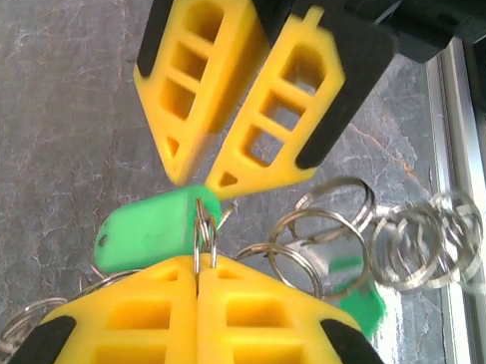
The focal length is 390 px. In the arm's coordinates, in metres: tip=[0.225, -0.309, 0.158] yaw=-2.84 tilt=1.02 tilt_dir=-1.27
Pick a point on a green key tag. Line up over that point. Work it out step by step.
Green key tag: at (147, 232)
Spot straight below the gripper: (201, 334)
Gap right in the picture: about -0.016 m
Gap up in the picture: about 0.016 m
Picture right, in the arm's axes = (cos(yaw), sin(yaw)) = (cos(-2.84), sin(-2.84)) = (-0.955, -0.297)
Picture up, in the arm's axes = (-sin(yaw), cos(yaw)) = (0.297, -0.955)
Move = gap right * picture right + gap up * picture up = -0.016 * (-0.955, -0.297) + 0.016 * (0.297, -0.955) = (0.020, -0.011) m
Goal = tip + move = (0.225, -0.309) + (0.020, -0.011) = (0.245, -0.320) m
Length of the move = sqrt(0.020^2 + (-0.011)^2) = 0.023 m
Already lined up (within 0.02 m)? 0.023 >= 0.02, so no
